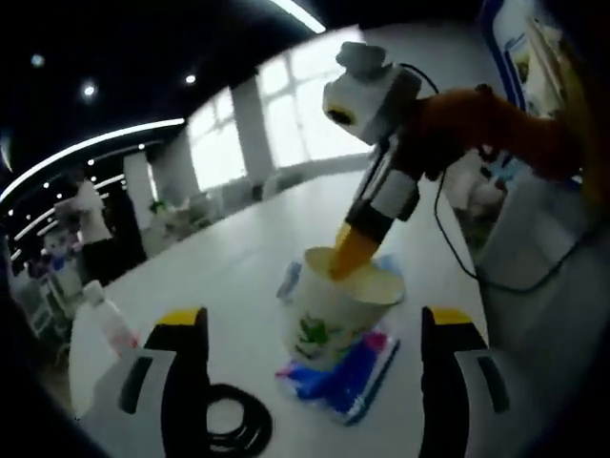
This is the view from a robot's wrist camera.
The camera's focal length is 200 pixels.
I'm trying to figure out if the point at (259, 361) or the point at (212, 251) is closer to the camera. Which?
The point at (259, 361).

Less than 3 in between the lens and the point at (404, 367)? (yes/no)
No.

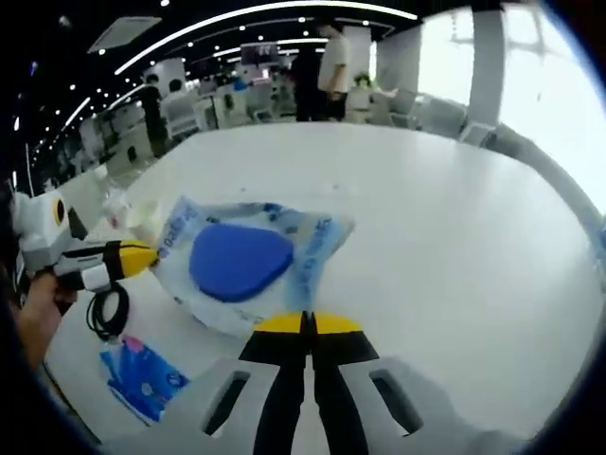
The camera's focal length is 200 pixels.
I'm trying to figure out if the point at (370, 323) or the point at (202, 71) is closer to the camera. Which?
The point at (370, 323).

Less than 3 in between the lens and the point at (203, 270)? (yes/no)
No.

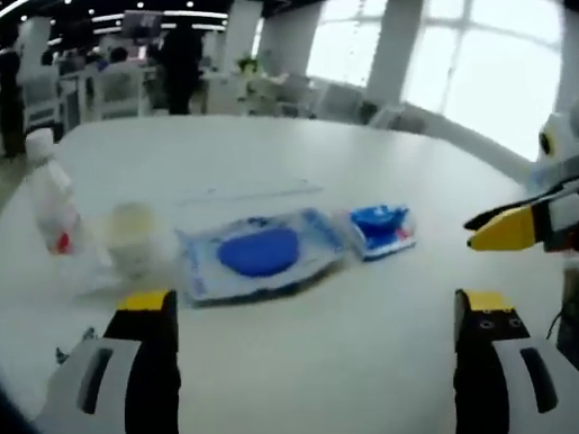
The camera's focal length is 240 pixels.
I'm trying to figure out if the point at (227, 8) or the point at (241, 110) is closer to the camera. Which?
The point at (241, 110).

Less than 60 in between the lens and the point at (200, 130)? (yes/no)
Yes.

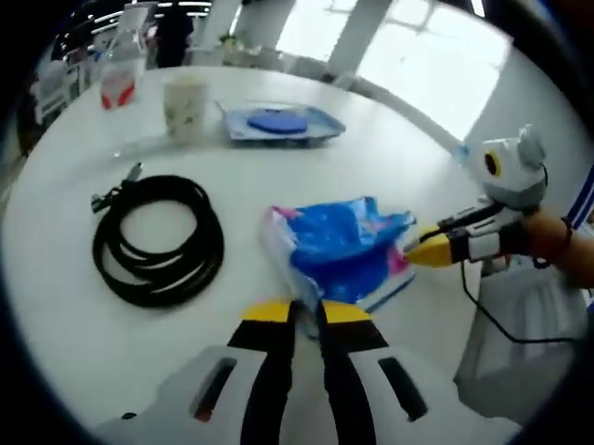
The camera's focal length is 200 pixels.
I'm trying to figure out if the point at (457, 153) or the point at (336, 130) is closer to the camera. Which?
The point at (336, 130).

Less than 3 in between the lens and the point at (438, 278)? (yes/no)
No.

